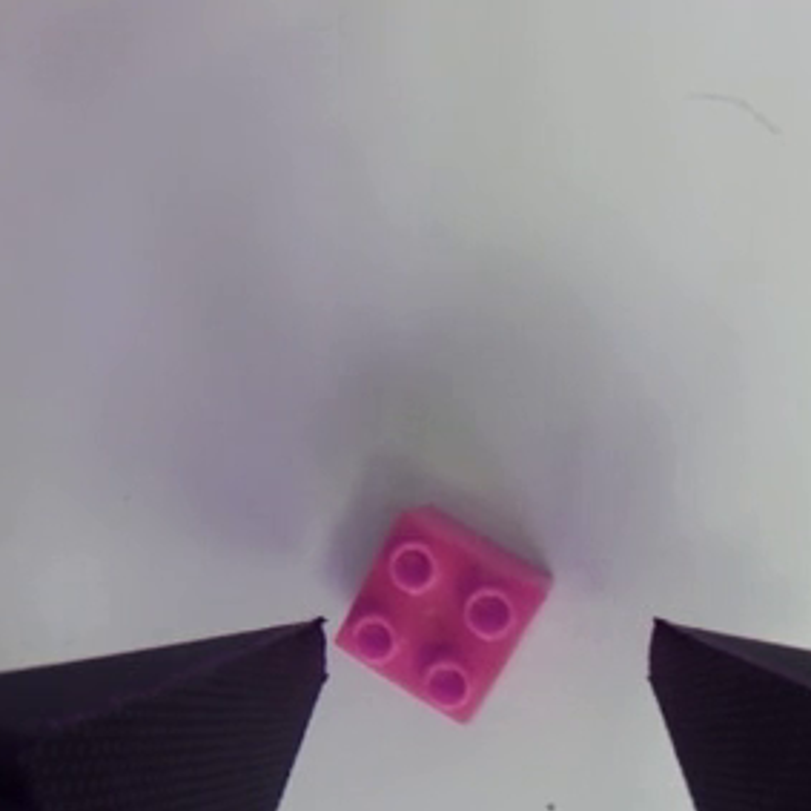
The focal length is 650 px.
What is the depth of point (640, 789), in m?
0.131
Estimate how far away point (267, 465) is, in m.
0.145
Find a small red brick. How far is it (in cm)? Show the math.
Location: (445, 611)
Opposite edges: (368, 569), (512, 653)
Size in pixels = √((512 - 368)² + (653 - 569)²) = 167 px
Real size ≈ 3.2 cm
Depth = focal length · real size / size in pixels = 650 · 3.2 / 167 = 12.5 cm
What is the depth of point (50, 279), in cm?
15.9
